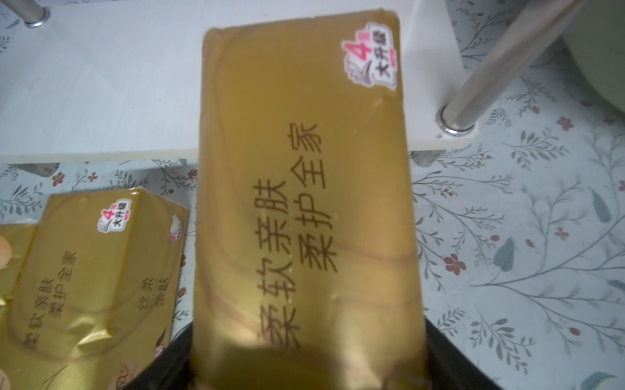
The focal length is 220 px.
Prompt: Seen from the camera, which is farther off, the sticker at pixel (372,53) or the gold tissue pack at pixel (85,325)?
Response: gold tissue pack

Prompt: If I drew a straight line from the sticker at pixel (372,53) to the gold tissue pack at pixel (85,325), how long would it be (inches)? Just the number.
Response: 9.0

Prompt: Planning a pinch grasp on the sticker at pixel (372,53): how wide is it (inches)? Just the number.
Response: 0.7

